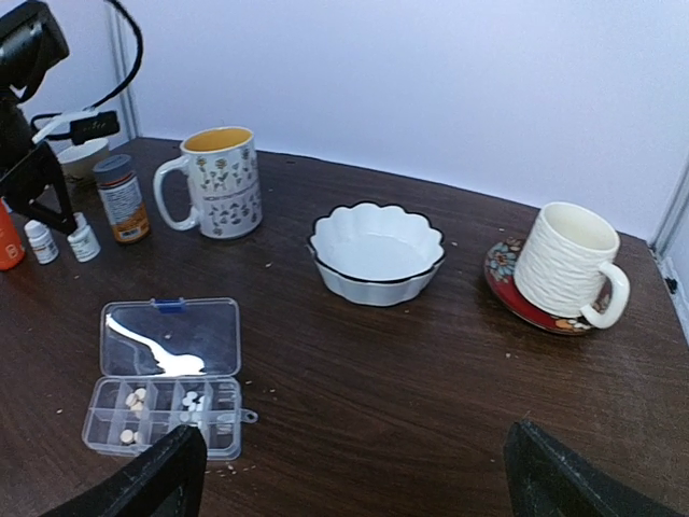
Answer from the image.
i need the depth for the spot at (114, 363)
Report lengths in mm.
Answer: Looks like 257 mm.
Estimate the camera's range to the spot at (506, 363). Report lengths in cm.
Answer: Roughly 29.8 cm.
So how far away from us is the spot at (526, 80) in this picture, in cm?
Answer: About 46.0 cm from the camera.
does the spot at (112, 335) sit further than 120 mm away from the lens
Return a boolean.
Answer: True
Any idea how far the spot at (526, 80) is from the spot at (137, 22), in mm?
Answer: 823 mm or so.
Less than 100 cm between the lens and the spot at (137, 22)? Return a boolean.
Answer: True
